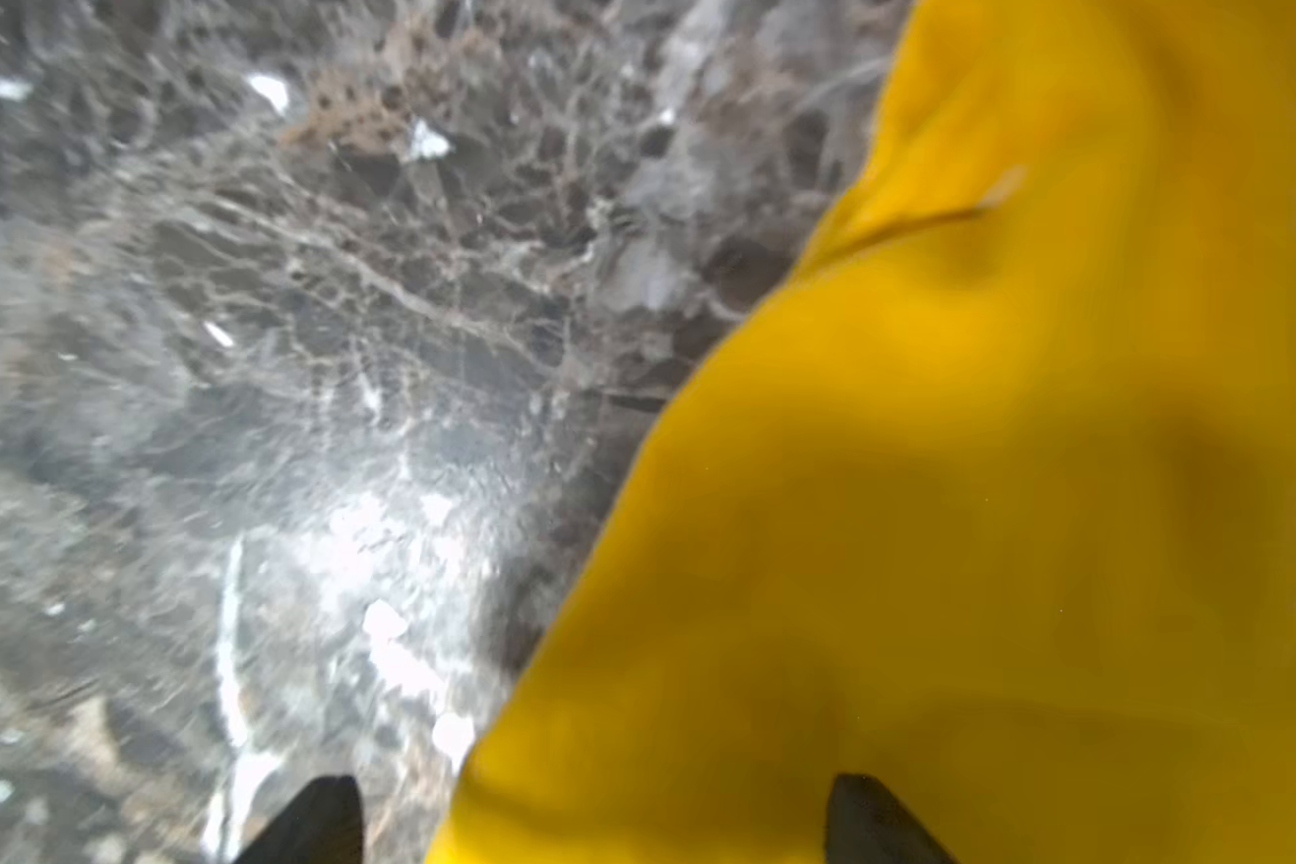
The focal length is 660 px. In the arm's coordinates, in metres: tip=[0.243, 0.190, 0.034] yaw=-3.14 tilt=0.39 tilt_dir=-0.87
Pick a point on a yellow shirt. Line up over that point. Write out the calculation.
Yellow shirt: pixel (1069, 536)
Spot straight below the gripper: (589, 797)
Error right in the image ≈ 0.062 m
Error up in the image ≈ 0.037 m
Image right, in the arm's axes = (cos(yaw), sin(yaw)) = (cos(-3.14), sin(-3.14)) = (-1.000, -0.002)
Image up, in the arm's axes = (-sin(yaw), cos(yaw)) = (0.002, -1.000)
Move = error right × image right + error up × image up = 0.062 × (-1.000, -0.002) + 0.037 × (0.002, -1.000) = (-0.062, -0.037) m
Goal = tip + move = (0.243, 0.190) + (-0.062, -0.037) = (0.181, 0.153) m
Length of the move = √((-0.062)² + (-0.037)²) = 0.072 m
Lined up before the move (within 0.02 m)? 0.072 ≥ 0.02, so no
